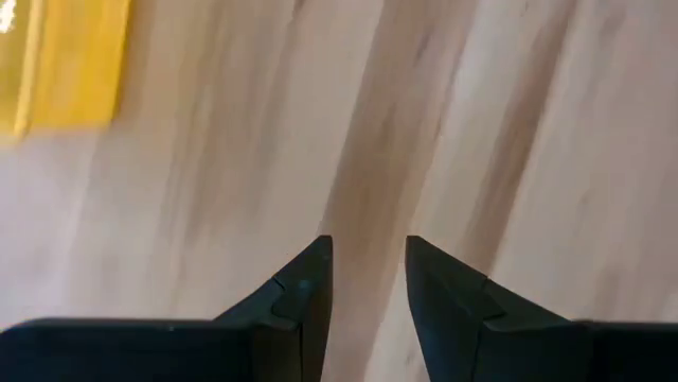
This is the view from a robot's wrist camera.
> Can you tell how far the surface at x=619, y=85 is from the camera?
Approximately 156 millimeters.
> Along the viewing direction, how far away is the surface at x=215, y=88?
The surface at x=215, y=88 sits about 179 millimeters away.
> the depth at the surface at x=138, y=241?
189 millimeters.
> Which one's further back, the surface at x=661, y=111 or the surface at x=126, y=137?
The surface at x=126, y=137 is deeper.
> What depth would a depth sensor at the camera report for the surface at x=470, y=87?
The camera is 164 millimeters from the surface at x=470, y=87.
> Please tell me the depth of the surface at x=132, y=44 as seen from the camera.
It's about 182 millimeters away.
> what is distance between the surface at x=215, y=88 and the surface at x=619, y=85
About 195 millimeters, straight-line.
